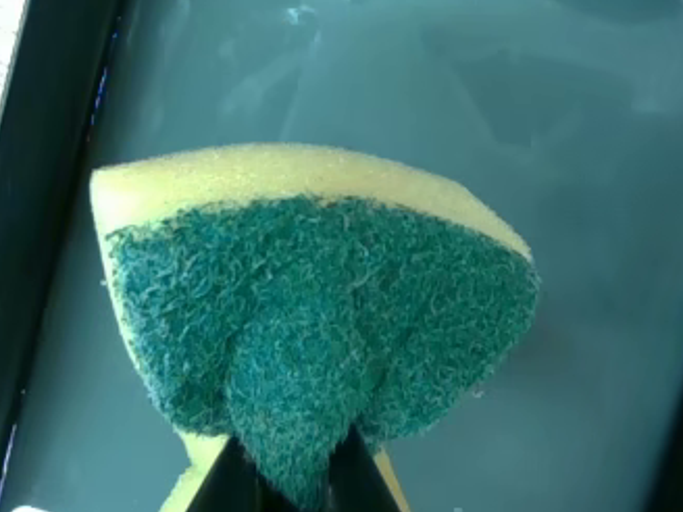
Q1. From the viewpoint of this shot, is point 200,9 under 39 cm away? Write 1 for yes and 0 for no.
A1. 1

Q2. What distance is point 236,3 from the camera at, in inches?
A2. 7

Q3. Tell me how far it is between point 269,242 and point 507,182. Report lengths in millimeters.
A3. 113

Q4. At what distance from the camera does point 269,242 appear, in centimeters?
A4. 8

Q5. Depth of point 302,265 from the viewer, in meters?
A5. 0.08

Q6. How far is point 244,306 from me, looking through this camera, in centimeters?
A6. 8

